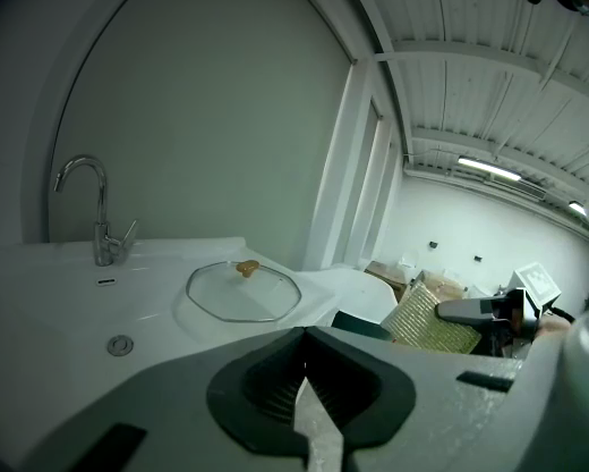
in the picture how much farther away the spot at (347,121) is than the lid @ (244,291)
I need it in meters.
Around 0.9 meters, I think.
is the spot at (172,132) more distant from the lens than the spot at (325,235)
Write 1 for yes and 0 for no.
0
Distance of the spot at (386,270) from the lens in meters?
Approximately 2.0 meters.
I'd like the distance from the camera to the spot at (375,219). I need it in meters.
About 2.8 meters.
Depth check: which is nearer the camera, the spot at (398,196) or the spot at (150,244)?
the spot at (150,244)
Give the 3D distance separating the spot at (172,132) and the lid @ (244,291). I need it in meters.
About 0.6 meters.
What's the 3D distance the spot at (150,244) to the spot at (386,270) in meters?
Roughly 2.3 meters in a straight line.
